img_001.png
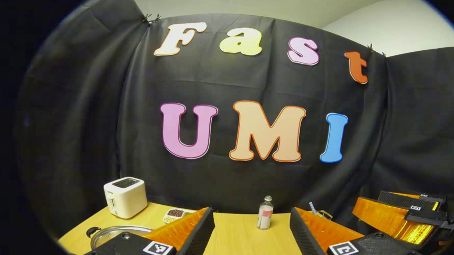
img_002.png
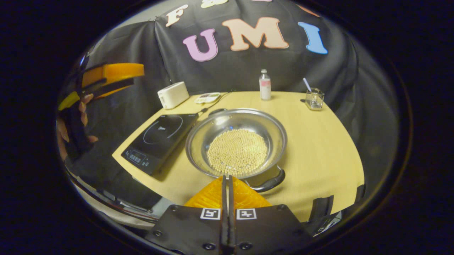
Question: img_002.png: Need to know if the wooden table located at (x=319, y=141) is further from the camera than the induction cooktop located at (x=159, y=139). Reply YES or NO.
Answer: NO

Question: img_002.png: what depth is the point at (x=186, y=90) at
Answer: The z-distance from the camera to the point at (x=186, y=90) is 80.1 centimetres.

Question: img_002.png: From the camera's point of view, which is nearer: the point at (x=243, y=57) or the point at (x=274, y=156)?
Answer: Looking at the point at (x=243, y=57) and the point at (x=274, y=156), what sits nearer the lens is the point at (x=274, y=156).

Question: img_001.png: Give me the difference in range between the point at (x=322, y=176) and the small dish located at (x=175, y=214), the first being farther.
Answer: The difference in camera distance, the point at (x=322, y=176) minus the small dish located at (x=175, y=214), is 9.9 centimetres.

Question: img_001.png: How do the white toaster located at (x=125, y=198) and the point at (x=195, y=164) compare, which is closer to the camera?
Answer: For the white toaster located at (x=125, y=198) versus the point at (x=195, y=164), closer to the camera is the white toaster located at (x=125, y=198).

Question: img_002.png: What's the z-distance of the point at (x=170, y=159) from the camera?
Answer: The estimated depth of the point at (x=170, y=159) from the camera is 34.2 centimetres.

